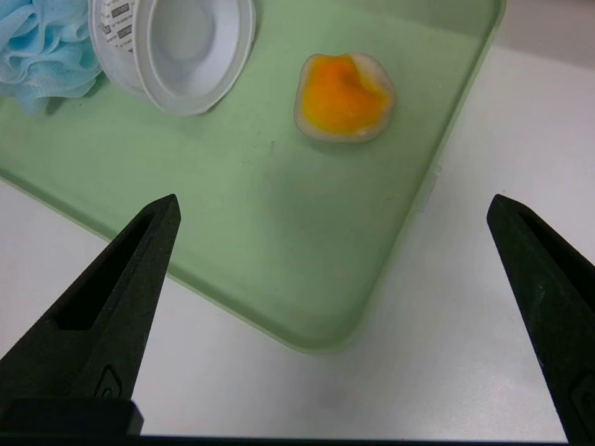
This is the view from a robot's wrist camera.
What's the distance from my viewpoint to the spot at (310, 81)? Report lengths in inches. 9.4 inches
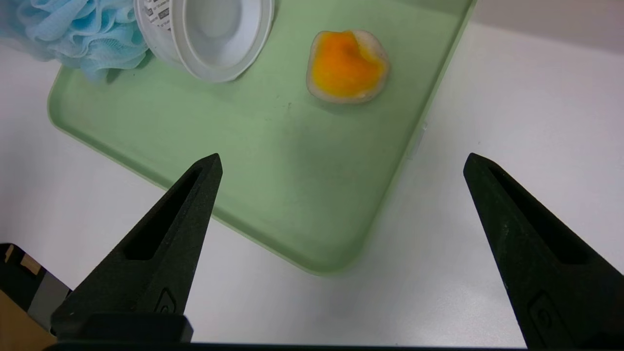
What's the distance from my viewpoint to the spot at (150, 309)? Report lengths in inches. 2.6 inches
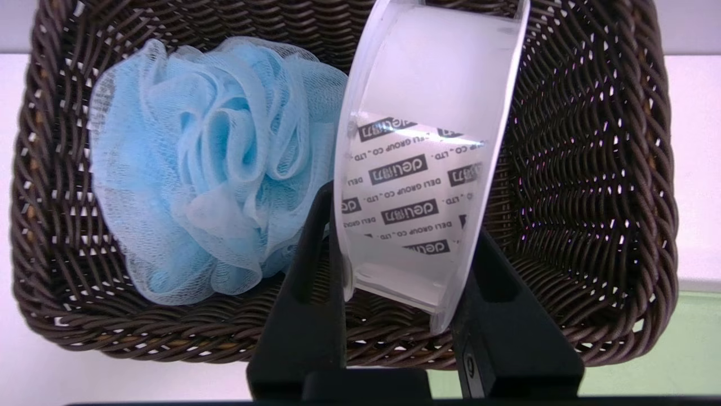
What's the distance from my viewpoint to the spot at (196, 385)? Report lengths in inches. 10.0 inches
